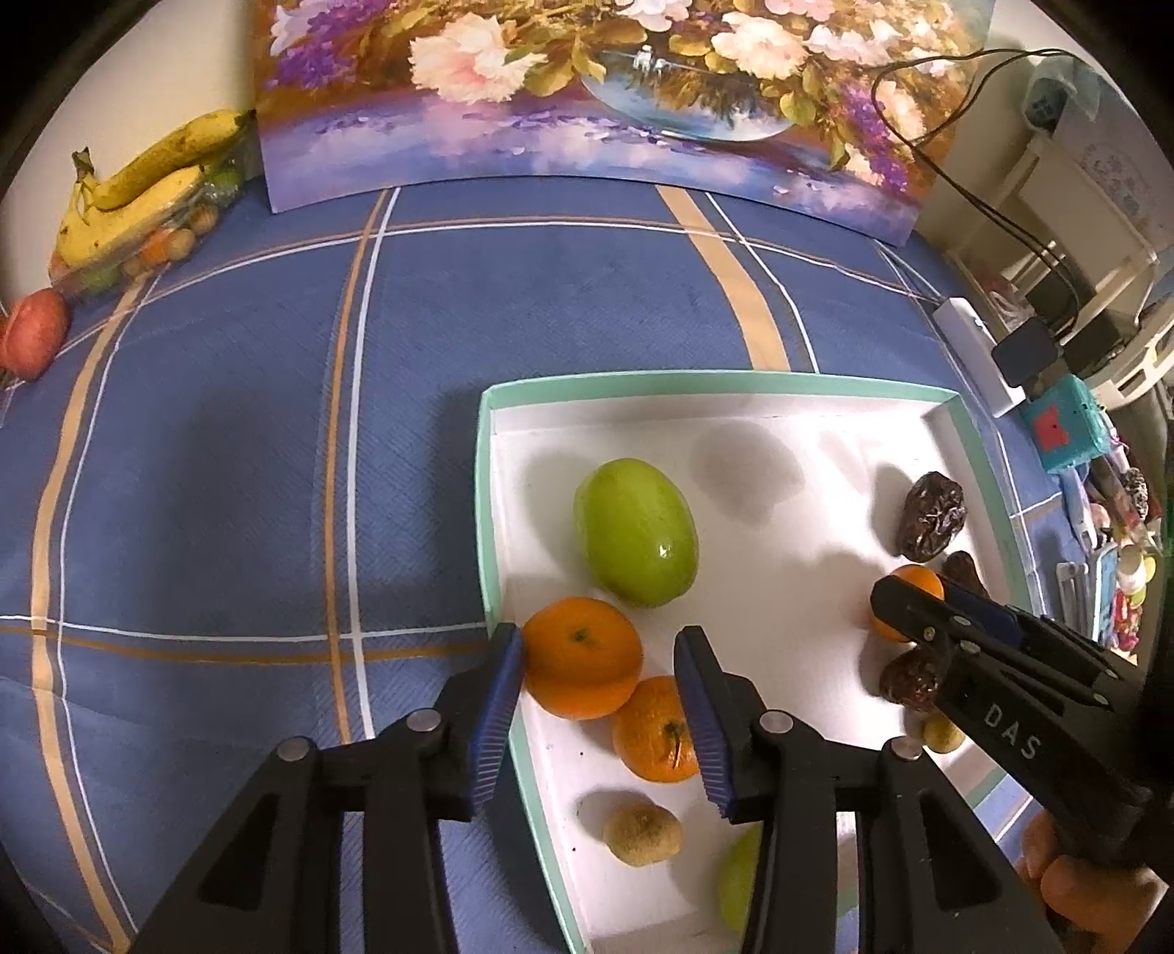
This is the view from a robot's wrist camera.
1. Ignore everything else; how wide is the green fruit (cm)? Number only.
3.8
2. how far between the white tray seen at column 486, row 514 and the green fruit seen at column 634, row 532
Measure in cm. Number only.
4.7
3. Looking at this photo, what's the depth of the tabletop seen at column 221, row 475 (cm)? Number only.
14.8
